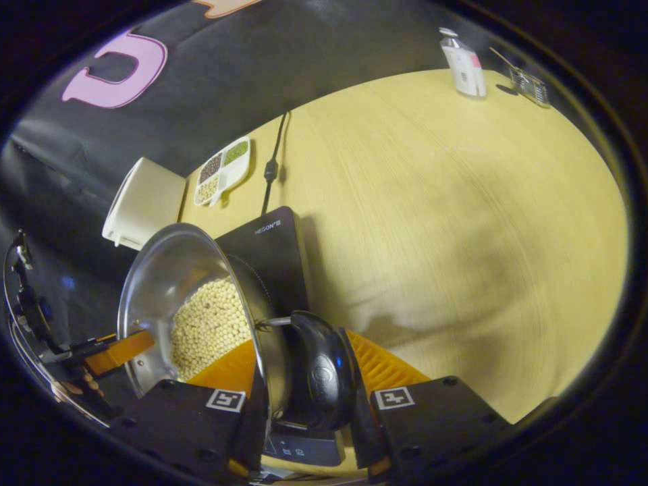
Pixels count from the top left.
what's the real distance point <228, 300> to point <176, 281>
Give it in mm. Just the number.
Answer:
81
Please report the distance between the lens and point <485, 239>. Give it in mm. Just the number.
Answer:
186
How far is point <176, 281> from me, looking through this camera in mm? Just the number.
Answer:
212
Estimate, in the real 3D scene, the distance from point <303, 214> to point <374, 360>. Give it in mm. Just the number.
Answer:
229
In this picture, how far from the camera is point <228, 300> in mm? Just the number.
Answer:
198
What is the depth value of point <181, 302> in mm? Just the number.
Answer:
219
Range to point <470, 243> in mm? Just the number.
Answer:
192
